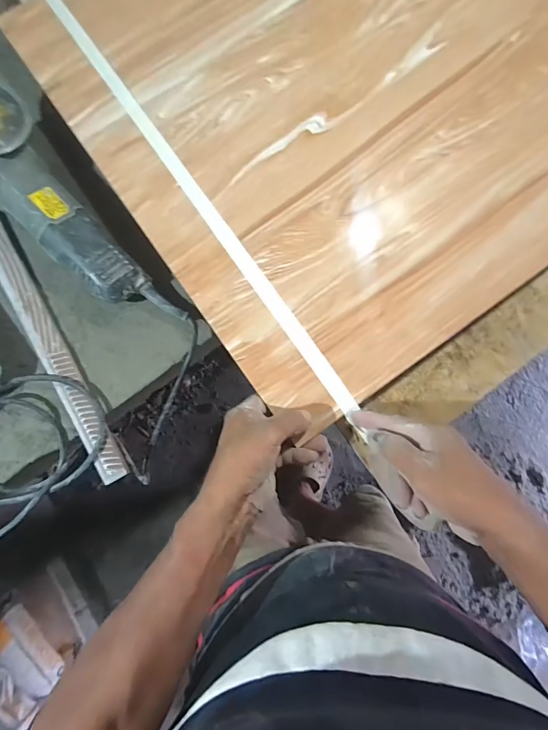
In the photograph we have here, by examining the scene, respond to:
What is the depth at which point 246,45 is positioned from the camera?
42.3 cm

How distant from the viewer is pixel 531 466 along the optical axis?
1.316m

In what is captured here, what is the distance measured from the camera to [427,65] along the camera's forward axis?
42.5 cm

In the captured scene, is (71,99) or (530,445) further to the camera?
(530,445)

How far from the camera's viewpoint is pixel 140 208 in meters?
0.405

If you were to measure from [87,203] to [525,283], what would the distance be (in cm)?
51.7

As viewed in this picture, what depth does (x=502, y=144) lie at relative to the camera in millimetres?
417

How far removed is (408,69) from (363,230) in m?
0.201

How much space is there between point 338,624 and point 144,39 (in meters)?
0.614

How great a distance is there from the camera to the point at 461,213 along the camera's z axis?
41.3 cm

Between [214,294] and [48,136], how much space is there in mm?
311

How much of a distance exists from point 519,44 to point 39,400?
697 millimetres

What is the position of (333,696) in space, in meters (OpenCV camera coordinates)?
(0.038, 0.212, 0.250)

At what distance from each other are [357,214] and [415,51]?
21.0cm

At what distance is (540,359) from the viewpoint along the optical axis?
1.371 m

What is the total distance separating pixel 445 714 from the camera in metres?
0.226

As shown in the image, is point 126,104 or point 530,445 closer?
point 126,104

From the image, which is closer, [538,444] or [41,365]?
[41,365]

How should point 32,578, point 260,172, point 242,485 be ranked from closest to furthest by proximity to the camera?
point 242,485 < point 260,172 < point 32,578

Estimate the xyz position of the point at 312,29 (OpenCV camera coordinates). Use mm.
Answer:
(45, -389, 424)

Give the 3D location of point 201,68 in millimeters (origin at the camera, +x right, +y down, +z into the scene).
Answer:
(-84, -343, 424)

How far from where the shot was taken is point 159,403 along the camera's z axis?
133.4 centimetres

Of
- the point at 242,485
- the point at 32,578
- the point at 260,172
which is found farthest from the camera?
the point at 32,578
